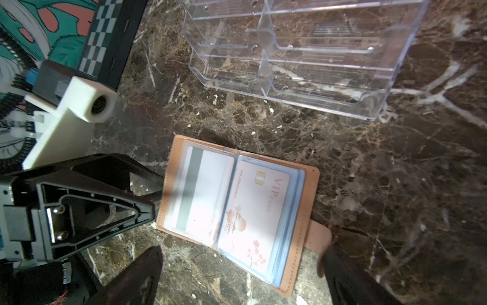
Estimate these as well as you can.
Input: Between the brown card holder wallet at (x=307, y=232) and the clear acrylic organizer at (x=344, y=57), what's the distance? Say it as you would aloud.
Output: Fifteen centimetres.
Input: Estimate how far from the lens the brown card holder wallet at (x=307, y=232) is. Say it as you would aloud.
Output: Fourteen centimetres.
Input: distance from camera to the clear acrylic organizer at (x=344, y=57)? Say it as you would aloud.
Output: Fifteen centimetres.
